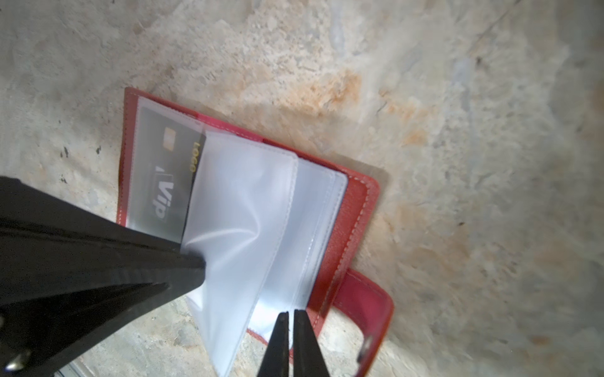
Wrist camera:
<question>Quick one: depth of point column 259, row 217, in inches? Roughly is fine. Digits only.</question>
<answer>4</answer>
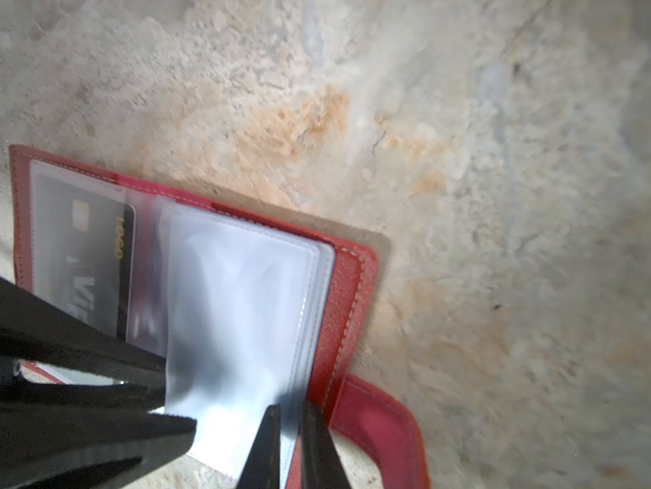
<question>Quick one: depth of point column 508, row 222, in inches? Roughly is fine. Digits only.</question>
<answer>3</answer>
